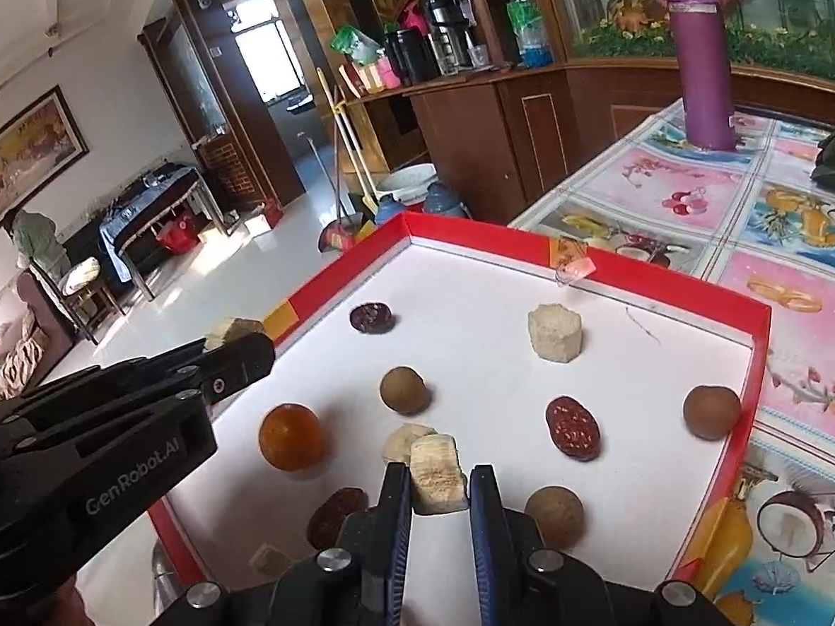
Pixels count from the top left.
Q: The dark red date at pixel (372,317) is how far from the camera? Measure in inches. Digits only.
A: 10.0
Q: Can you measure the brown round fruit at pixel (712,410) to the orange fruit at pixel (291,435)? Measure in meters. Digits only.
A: 0.183
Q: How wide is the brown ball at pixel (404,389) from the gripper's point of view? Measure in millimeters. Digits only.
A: 26
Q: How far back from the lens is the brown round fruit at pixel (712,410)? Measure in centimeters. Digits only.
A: 15.3
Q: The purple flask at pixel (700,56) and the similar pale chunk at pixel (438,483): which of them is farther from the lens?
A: purple flask
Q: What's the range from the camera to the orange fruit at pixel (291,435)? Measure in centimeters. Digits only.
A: 18.8
